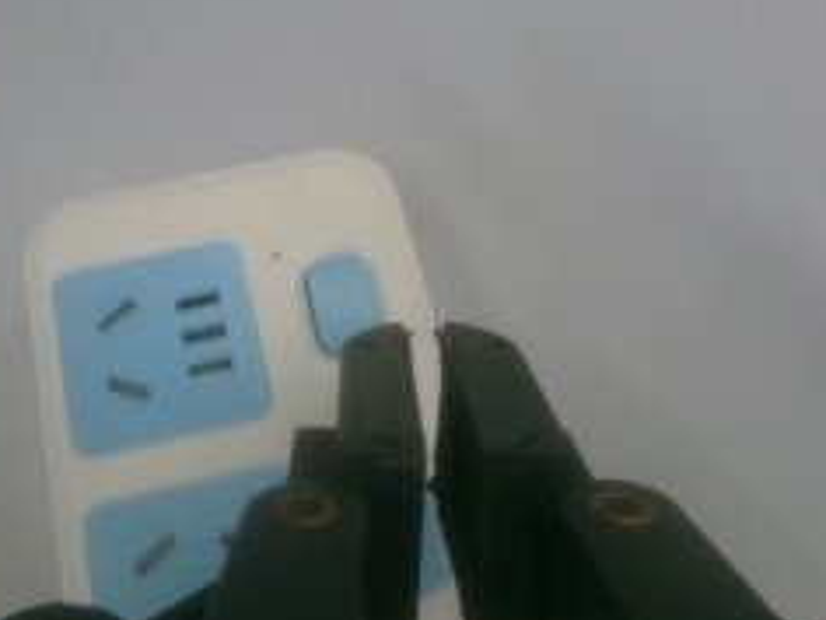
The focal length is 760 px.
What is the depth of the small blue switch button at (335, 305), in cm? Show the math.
True span ≈ 1.1 cm
Opposite edges: (313, 311), (374, 296)
Span in pixels = √((374 - 313)² + (311 - 296)²) = 63 px
Distance = focal length × true span / span in pixels = 760 × 1.1 / 63 = 13.3 cm
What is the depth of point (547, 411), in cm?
8.1
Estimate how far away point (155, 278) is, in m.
0.137
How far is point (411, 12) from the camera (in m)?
0.190
